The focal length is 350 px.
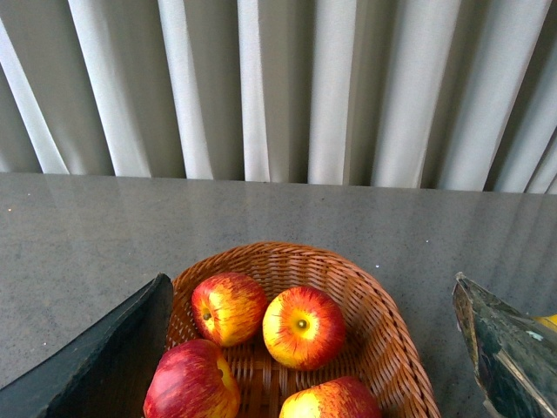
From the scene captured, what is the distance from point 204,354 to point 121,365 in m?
0.20

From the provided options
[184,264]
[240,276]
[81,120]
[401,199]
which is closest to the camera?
[240,276]

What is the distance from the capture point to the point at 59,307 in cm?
41.8

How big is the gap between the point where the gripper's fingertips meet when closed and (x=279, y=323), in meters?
0.21

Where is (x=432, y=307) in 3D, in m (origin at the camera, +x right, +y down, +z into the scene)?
(0.187, 0.113, 0.417)

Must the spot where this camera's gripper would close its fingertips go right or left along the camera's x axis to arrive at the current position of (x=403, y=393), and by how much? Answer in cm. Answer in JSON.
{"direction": "right", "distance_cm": 8.5}

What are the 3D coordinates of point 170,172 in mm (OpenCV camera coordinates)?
(-236, -90, 759)

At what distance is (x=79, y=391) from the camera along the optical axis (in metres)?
0.06

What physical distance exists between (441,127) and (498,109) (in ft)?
0.30

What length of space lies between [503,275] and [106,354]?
52.4cm

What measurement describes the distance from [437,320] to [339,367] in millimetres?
148

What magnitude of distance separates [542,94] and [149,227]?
685 mm

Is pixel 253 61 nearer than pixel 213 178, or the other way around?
pixel 253 61

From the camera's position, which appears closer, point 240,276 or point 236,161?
point 240,276

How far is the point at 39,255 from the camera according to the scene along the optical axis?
0.51 m

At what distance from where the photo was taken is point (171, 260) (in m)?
0.49

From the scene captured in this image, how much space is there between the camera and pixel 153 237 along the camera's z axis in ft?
1.77

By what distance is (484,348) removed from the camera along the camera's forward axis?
8.4cm

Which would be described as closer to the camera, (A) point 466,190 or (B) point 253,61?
(B) point 253,61

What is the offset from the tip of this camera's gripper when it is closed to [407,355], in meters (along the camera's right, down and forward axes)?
(0.094, 0.091, 0.172)

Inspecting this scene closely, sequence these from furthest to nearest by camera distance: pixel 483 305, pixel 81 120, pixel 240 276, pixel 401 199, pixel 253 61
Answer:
pixel 81 120, pixel 401 199, pixel 253 61, pixel 240 276, pixel 483 305

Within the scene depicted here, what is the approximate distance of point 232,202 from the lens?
626 mm

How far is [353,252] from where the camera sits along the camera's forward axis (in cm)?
50.6

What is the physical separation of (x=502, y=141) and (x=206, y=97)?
1.800 feet

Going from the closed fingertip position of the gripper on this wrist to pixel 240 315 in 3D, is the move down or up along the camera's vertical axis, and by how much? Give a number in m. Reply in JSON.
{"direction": "down", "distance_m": 0.068}

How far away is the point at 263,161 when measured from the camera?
2.178ft

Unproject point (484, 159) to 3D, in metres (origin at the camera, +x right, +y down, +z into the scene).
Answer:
(0.379, -0.100, 0.633)
